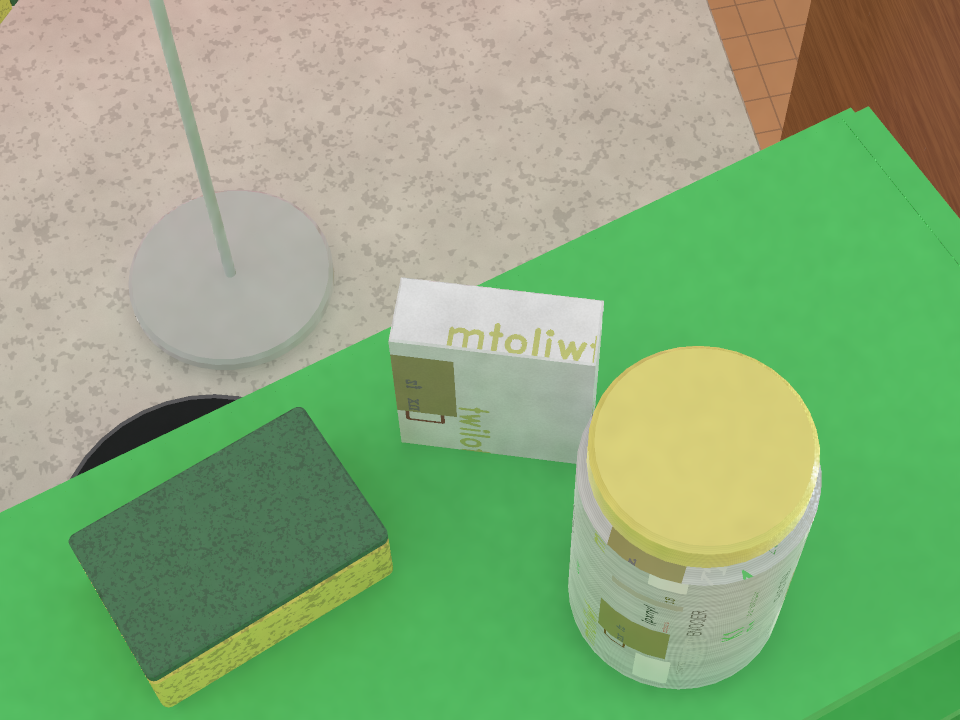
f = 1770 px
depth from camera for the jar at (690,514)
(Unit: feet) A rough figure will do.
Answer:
Around 2 ft
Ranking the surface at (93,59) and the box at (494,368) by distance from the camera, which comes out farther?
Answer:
The surface at (93,59)
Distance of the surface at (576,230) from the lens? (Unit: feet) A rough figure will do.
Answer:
Around 4 ft
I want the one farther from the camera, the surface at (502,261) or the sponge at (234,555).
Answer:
The surface at (502,261)
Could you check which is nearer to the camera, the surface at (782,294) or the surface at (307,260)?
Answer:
The surface at (782,294)
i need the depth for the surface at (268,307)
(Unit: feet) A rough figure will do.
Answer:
Around 4 ft
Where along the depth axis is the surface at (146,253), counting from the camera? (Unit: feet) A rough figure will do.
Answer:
Around 4 ft
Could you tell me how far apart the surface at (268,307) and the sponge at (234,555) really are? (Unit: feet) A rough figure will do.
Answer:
Around 2 ft
